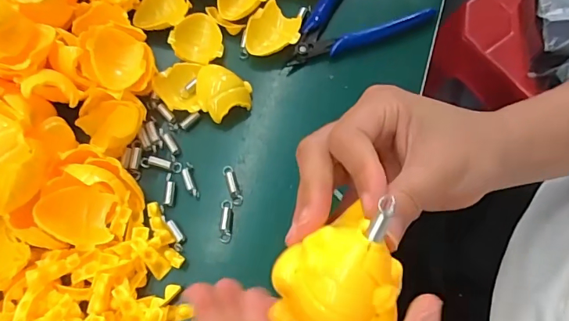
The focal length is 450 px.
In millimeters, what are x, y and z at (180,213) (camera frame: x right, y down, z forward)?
(-71, 36, 304)

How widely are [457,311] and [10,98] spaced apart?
33.7 centimetres

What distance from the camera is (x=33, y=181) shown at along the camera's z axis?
25.3 cm

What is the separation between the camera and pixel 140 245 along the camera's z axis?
0.908 ft

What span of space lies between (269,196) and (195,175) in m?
0.054

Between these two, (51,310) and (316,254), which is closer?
(316,254)

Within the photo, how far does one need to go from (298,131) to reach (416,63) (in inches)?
4.28

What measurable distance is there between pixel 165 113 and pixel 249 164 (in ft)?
0.237

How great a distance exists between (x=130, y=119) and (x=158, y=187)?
59 millimetres

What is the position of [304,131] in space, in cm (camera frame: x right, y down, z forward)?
(1.5, -2.1, 32.8)

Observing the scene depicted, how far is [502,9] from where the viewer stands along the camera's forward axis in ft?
2.164

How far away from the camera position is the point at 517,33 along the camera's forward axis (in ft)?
2.099

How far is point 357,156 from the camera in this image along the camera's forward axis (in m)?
0.198

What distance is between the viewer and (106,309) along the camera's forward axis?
0.268 metres

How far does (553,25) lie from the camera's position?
1.900ft

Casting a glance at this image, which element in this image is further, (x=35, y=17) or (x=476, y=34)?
(x=476, y=34)

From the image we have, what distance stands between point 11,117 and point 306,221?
18.5cm

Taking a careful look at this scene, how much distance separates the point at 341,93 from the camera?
336 millimetres

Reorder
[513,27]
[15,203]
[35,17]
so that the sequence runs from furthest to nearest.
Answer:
[513,27]
[35,17]
[15,203]

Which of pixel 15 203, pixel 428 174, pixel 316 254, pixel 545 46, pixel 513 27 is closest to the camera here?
pixel 316 254

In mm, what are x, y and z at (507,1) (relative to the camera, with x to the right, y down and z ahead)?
(332, -237, 663)

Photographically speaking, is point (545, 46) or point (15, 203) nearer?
point (15, 203)

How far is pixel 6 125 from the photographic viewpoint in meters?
0.251
